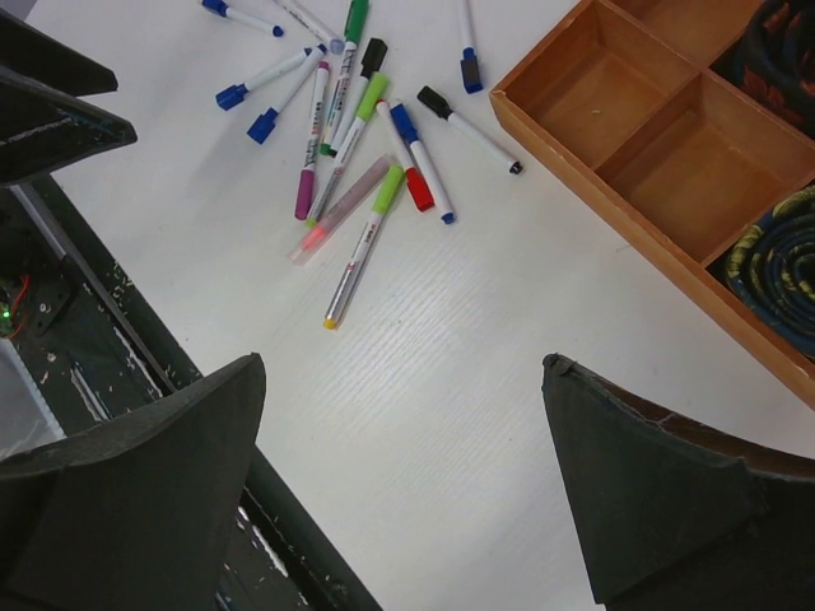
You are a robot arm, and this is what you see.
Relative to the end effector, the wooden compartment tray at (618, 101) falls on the right.
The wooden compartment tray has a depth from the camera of 33.9 cm.
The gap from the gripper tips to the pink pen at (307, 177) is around 30.7 cm.
